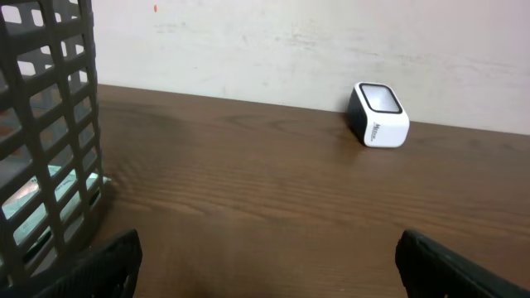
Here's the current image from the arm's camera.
* **the grey basket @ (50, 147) left or right of hand:** left
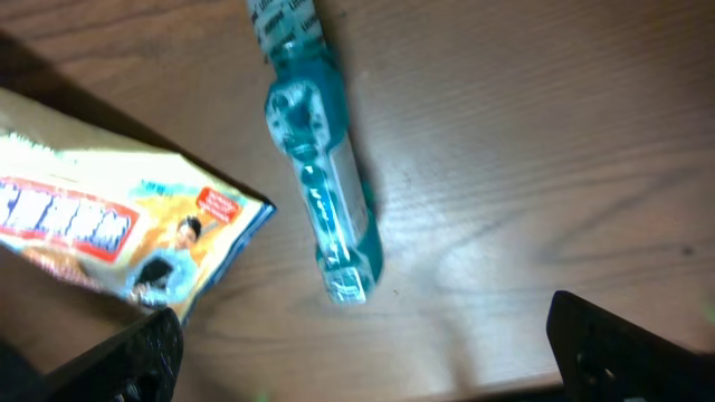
* **the packet left or right of hand:** left
